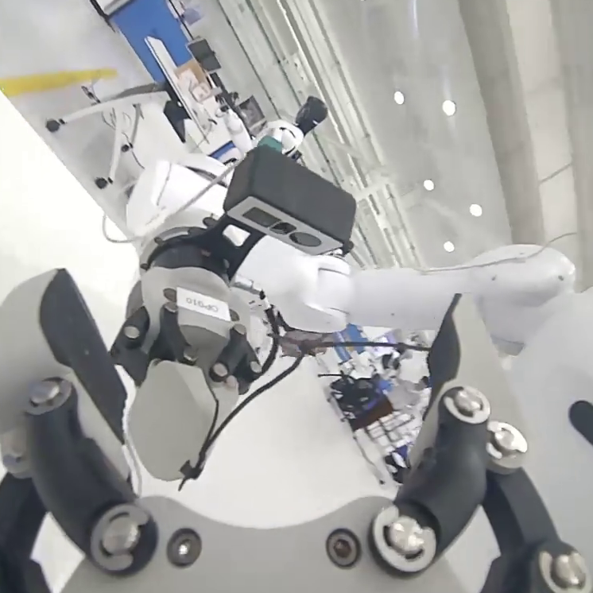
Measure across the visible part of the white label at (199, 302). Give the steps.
Physical size ≈ 3.4 cm
Opposite edges: (177, 296), (229, 312)
Apparent size = √((229 - 177)² + (312 - 296)²) = 54 px
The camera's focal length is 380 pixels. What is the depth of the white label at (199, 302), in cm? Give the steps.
Depth = focal length · physical size / apparent size = 380 · 3.4 / 54 = 23.9 cm
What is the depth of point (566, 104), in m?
3.746
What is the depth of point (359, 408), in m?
4.747
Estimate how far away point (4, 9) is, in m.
2.326
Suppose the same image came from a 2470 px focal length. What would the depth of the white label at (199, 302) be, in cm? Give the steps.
Depth = focal length · physical size / apparent size = 2470 · 3.4 / 54 = 155.5 cm
